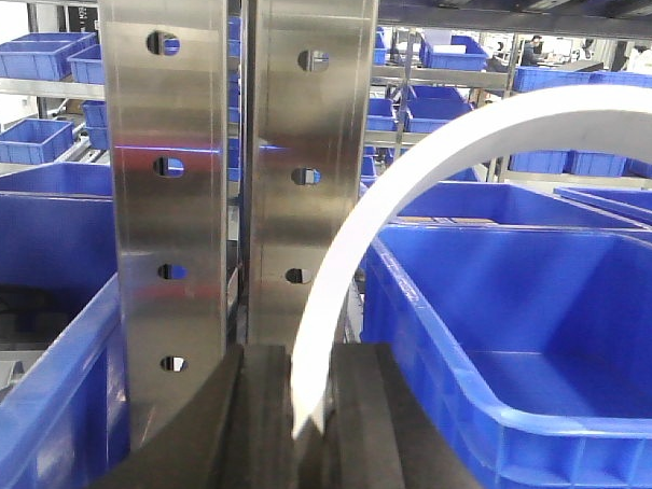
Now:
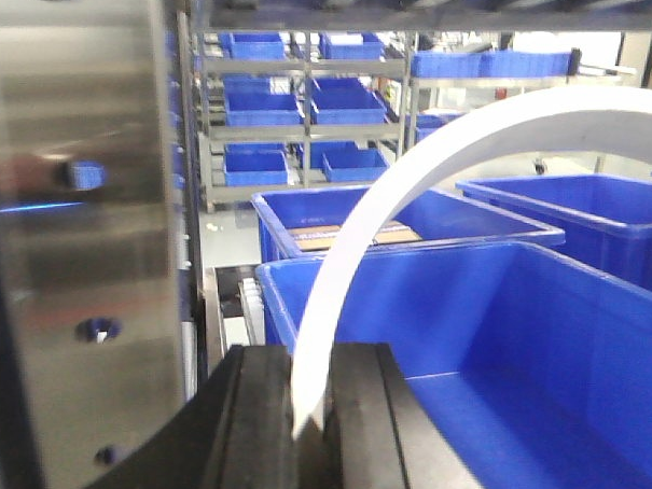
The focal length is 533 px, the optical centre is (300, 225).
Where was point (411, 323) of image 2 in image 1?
[498, 301]
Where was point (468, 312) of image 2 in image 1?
[557, 299]
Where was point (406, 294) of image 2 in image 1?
[497, 272]
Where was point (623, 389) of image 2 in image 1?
out of view
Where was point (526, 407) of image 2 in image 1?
[608, 393]
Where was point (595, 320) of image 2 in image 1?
out of view
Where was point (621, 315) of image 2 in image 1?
out of view
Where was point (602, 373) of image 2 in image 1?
out of view
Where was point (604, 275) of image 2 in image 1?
out of view
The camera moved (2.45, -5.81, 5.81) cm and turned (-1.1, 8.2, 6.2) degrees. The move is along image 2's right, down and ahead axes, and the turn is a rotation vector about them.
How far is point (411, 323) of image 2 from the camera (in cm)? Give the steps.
Match in image 1: (498, 301)
Lens distortion: small
Corrected for the turn = (498, 301) rotated by (1.1, -8.2, -6.2) degrees = (421, 271)
Disparity in y = 271 - 323 = -52 px
Pixels from centre = 271 - 225 = 46 px
Depth = (focal length × move down - pixels from centre × move ahead) / disparity = (533 × (-5.81) - 46 × 5.81) / (-52) = (-3096.73 - 267.26) / (-52) = -3363.99 / (-52) = 64.7 cm
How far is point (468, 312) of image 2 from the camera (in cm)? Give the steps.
Match in image 1: (557, 299)
Lens distortion: small
Corrected for the turn = (557, 299) rotated by (1.1, -8.2, -6.2) degrees = (474, 262)
Disparity in y = 262 - 312 = -50 px
Pixels from centre = 262 - 225 = 37 px
Depth = (focal length × move down - pixels from centre × move ahead) / disparity = (533 × (-5.81) - 37 × 5.81) / (-50) = (-3096.73 - 214.97) / (-50) = -3311.7 / (-50) = 66.2 cm
